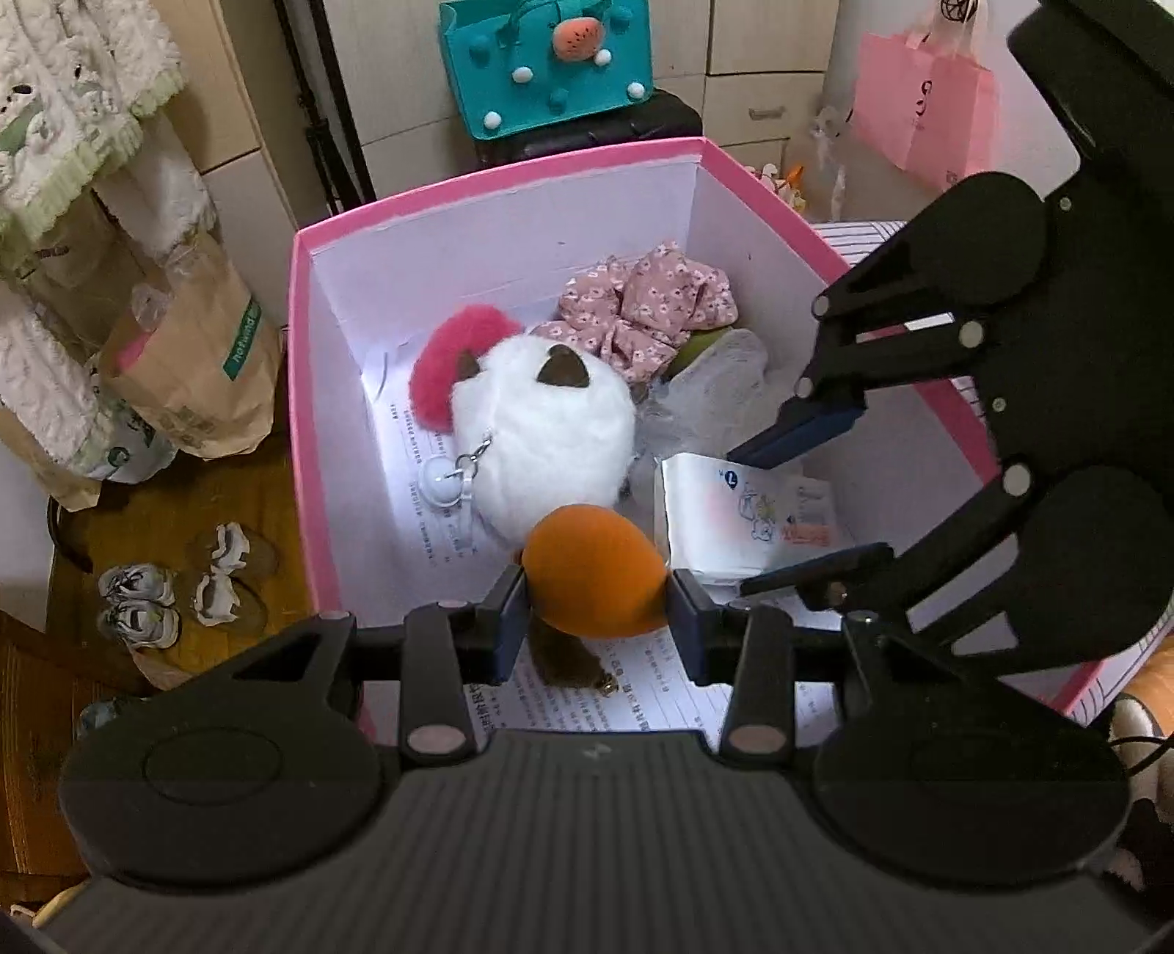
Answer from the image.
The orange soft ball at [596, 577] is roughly 3.9 centimetres across.
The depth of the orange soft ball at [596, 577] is 14.1 centimetres.
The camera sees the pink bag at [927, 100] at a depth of 68.2 centimetres.
